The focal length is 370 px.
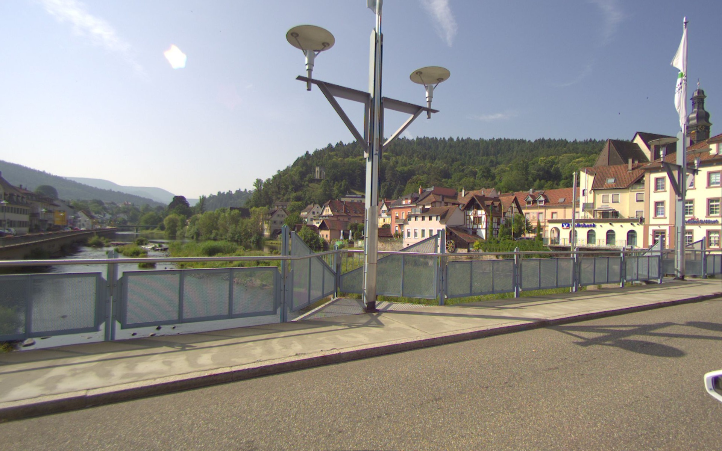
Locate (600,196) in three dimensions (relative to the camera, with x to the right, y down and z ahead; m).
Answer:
(40.69, -5.21, 63.63)

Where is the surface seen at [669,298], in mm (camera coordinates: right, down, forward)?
(6953, 1544, 8432)

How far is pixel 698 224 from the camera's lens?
141 ft

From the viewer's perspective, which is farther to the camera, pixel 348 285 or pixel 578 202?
pixel 578 202

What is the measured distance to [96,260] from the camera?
4482 millimetres

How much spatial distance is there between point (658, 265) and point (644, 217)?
4282cm

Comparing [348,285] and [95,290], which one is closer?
[95,290]

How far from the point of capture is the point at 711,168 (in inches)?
1661

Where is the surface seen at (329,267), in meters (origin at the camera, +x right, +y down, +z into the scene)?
(-0.71, 0.79, 7.77)

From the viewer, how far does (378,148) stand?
677 cm

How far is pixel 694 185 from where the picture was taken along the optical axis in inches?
1712

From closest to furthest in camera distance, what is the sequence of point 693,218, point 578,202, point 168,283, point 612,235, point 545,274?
point 168,283, point 545,274, point 693,218, point 612,235, point 578,202

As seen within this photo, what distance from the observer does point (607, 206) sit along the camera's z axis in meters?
62.6

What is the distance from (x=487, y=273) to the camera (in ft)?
26.5

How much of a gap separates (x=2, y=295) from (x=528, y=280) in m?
9.25

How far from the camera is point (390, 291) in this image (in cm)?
761

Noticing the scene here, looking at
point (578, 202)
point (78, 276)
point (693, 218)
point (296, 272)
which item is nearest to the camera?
point (78, 276)

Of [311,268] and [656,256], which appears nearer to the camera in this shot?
[311,268]

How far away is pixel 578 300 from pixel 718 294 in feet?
16.0

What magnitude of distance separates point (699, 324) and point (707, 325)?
0.11m

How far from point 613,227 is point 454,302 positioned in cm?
3686

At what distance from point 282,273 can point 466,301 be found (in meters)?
24.0

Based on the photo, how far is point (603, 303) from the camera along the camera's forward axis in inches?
293
